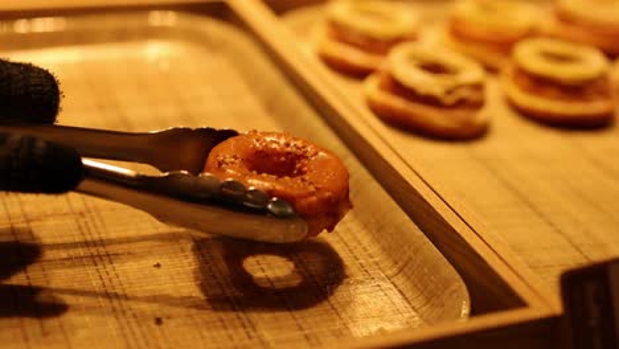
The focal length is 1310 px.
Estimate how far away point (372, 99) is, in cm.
99.9
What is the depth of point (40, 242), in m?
0.754
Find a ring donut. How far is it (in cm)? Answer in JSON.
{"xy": [287, 173], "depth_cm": 77.2}
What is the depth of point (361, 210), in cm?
81.3
